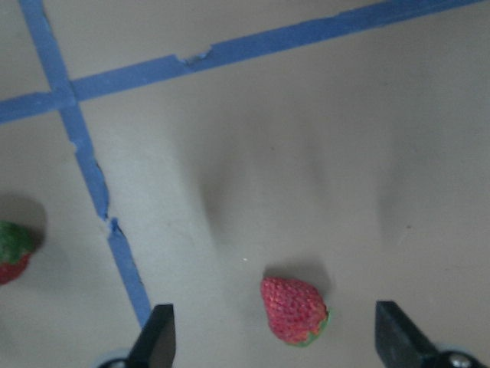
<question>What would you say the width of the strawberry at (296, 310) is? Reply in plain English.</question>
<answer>The width of the strawberry at (296, 310) is 0.031 meters.</answer>
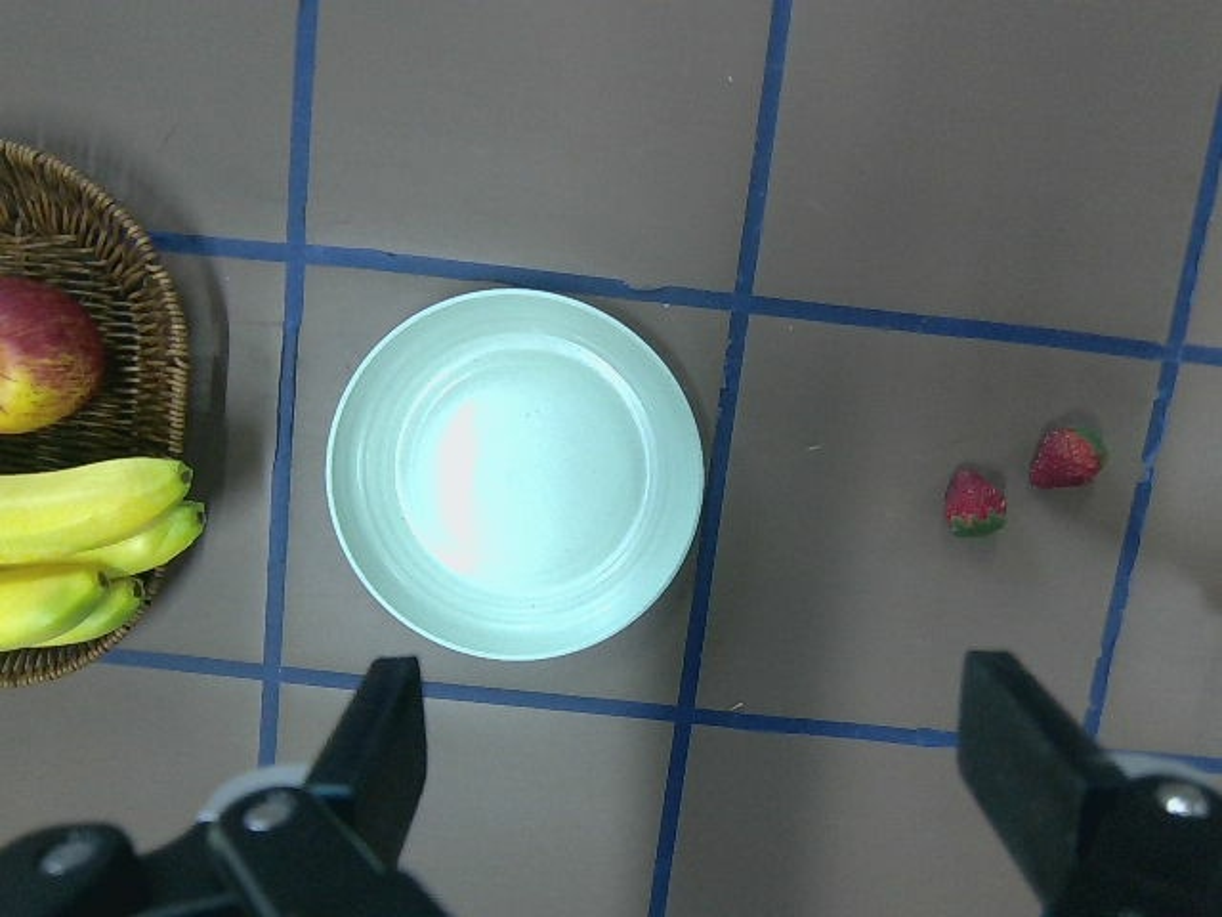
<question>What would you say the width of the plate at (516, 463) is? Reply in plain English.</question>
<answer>The width of the plate at (516, 463) is 0.196 meters.</answer>
